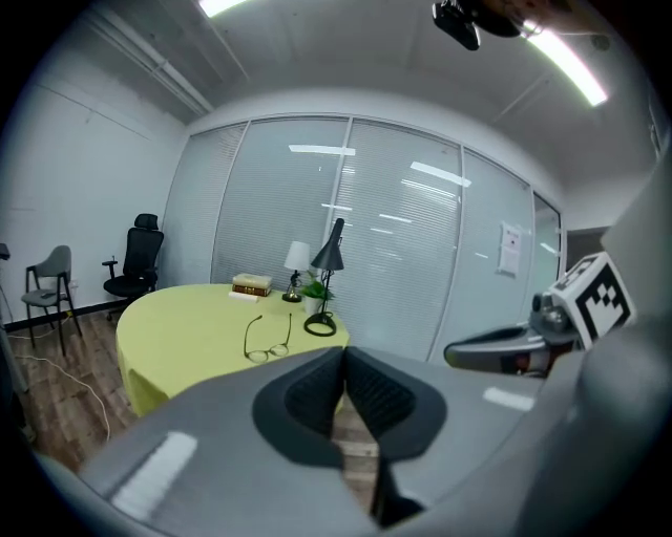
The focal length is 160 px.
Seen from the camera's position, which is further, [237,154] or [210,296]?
[237,154]

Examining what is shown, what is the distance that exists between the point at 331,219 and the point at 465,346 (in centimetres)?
120.4

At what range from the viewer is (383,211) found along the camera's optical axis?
46.90 inches

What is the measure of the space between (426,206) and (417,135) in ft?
2.39

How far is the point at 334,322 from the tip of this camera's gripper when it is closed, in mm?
654

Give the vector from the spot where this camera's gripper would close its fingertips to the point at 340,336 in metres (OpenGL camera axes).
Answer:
(-0.003, -0.238, -0.527)

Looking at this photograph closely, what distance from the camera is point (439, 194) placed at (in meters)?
1.15

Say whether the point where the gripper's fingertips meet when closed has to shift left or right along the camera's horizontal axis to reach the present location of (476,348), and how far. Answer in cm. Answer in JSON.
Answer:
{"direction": "right", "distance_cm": 12.5}

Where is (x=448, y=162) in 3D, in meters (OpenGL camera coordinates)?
(1.011, 0.981, -1.129)

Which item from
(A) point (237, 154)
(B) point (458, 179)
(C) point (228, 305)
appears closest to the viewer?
(C) point (228, 305)

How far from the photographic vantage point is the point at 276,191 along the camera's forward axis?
1238 millimetres

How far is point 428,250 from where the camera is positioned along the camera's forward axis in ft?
3.87

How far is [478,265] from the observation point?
115.1 cm

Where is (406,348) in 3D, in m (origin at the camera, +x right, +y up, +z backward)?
(0.583, -0.707, -1.224)

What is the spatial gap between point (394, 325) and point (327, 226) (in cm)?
98.0

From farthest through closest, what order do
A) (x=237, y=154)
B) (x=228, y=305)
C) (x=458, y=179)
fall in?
(x=237, y=154) > (x=458, y=179) > (x=228, y=305)

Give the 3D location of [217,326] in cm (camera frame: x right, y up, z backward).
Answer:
(-44.0, -21.5, -46.9)

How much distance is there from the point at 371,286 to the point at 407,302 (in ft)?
1.09

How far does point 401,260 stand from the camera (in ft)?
3.93

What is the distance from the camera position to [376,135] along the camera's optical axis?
3.815 feet

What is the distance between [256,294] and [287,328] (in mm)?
439

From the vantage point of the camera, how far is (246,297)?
30.81 inches

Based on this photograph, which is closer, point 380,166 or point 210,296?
point 210,296

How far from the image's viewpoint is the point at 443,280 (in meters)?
1.18

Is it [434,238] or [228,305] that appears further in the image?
[434,238]

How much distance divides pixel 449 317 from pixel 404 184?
120.9cm

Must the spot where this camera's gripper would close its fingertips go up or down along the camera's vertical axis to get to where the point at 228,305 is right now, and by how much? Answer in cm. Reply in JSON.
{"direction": "down", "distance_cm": 13.3}
